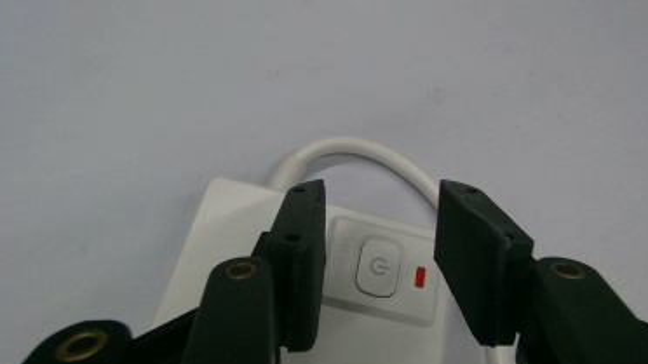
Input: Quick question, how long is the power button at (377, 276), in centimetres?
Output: 1.7cm
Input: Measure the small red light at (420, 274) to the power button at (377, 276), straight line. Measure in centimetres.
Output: 1.4cm
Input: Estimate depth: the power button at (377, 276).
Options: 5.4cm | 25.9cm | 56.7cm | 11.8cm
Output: 11.8cm
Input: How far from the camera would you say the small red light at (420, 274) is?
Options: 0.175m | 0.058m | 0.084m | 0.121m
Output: 0.121m
